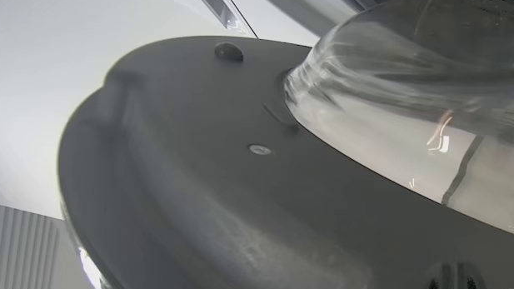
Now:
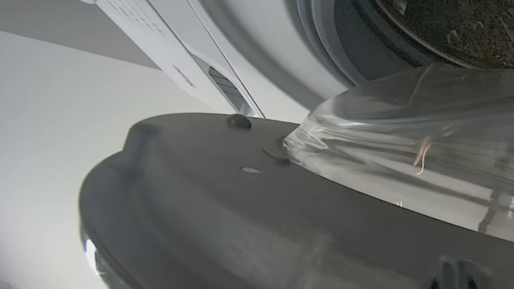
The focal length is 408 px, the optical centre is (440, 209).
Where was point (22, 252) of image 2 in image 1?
out of view
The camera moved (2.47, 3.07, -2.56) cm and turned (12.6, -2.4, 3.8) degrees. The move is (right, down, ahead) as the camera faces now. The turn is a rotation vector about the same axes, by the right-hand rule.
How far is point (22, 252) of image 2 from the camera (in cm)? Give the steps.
Match in image 1: out of view, so can't triangulate
Depth by eye ≈ 157.0 cm
